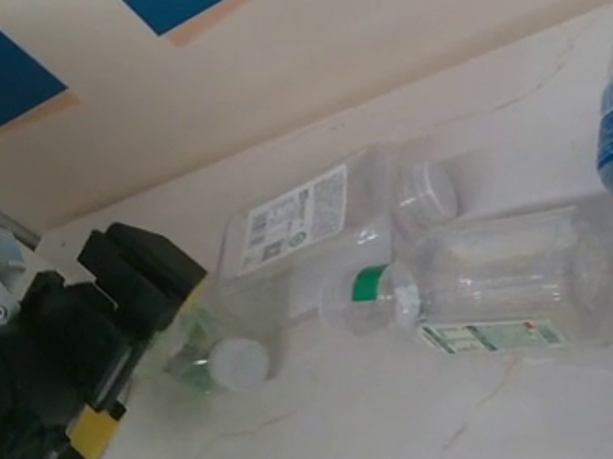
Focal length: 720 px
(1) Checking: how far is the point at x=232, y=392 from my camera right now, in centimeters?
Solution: Estimated at 49.2 cm.
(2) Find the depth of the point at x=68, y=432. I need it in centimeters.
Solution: 37.7 cm from the camera.
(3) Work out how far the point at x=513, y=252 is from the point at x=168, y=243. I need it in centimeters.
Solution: Close to 19.1 cm.
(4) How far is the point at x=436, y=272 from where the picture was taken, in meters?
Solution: Roughly 0.379 m.
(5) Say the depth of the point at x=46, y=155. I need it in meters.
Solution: It's roughly 0.778 m from the lens.
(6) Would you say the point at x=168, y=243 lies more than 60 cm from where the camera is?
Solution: No
